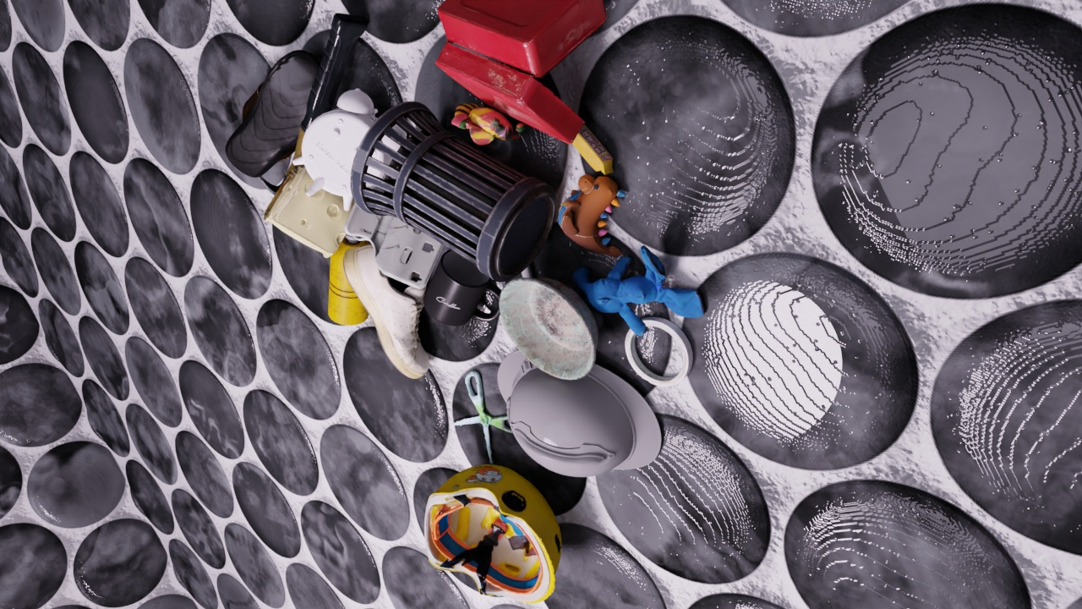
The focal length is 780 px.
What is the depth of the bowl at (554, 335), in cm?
101.5
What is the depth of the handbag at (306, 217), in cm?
122.5
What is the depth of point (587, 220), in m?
0.926
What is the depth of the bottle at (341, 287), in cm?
129.4
